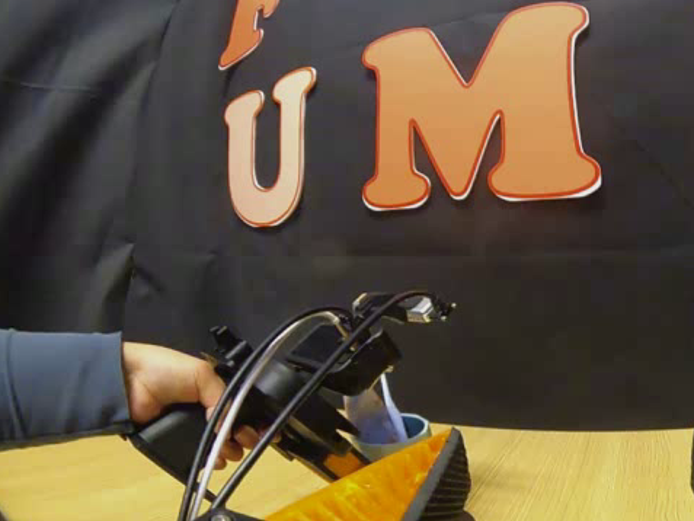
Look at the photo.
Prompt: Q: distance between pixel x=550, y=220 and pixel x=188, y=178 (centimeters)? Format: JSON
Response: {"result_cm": 83.7}

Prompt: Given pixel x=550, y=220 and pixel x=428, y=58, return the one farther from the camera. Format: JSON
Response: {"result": "pixel x=428, y=58"}

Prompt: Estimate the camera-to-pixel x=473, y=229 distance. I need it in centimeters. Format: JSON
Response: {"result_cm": 61.0}

